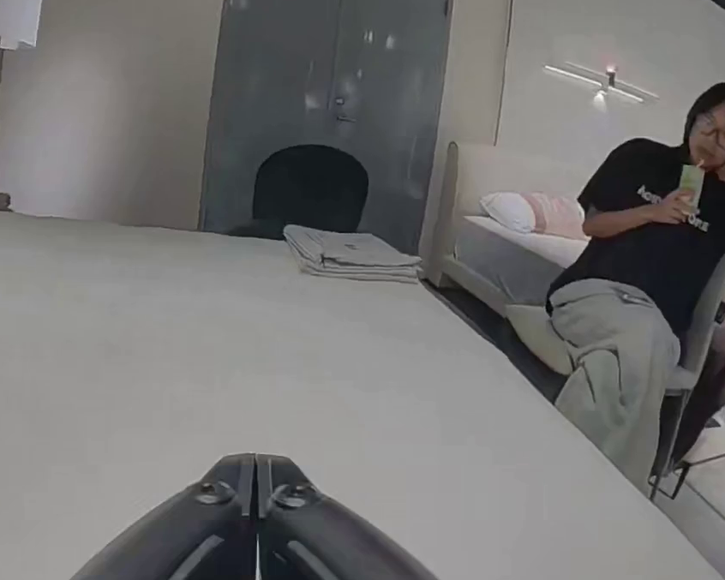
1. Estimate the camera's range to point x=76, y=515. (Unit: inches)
13
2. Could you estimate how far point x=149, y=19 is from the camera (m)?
2.39
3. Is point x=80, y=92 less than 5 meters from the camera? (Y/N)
Y
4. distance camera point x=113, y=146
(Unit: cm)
256
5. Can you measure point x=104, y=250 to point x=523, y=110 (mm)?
3006
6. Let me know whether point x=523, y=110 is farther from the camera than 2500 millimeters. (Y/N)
Y
